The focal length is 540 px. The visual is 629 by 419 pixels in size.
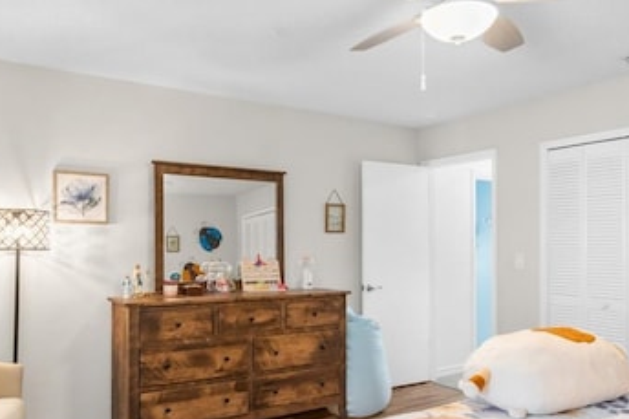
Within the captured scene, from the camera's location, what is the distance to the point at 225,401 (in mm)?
3498

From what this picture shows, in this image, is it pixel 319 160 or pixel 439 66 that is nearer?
pixel 439 66

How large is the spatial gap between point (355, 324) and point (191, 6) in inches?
102

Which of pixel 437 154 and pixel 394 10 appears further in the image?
pixel 437 154

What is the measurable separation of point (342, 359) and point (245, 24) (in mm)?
2451

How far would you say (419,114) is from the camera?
189 inches

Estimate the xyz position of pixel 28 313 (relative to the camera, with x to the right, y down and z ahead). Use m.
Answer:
(-1.83, 0.67, 3.45)

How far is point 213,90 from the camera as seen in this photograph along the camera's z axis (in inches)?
162

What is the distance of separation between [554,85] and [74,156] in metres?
3.40

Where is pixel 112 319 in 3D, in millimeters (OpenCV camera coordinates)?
(-1376, 755, 3673)

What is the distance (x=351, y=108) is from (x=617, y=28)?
2.15 metres

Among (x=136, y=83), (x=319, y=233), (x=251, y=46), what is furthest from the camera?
(x=319, y=233)

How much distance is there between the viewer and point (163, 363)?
10.9 ft

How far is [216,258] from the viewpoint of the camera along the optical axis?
4.10 m

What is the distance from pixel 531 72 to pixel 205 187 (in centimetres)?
245

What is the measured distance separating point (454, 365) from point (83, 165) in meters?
3.83

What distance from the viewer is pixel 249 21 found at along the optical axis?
286cm

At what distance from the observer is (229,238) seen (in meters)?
4.19

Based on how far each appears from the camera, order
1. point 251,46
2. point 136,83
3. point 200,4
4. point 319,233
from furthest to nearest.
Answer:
point 319,233 → point 136,83 → point 251,46 → point 200,4

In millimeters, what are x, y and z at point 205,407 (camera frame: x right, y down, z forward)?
(-699, 1277, 3423)

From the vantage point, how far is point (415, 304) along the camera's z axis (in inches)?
199

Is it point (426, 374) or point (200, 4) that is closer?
point (200, 4)

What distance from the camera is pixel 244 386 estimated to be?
11.8 ft
